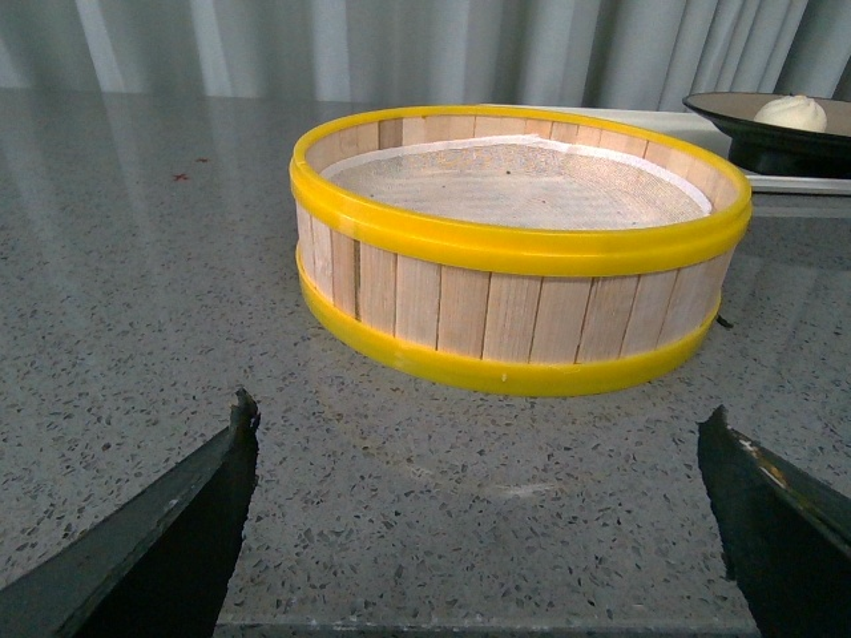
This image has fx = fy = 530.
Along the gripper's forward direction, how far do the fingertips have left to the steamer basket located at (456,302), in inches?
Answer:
About 4 in along the axis.
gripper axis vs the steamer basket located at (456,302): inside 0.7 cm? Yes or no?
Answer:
no
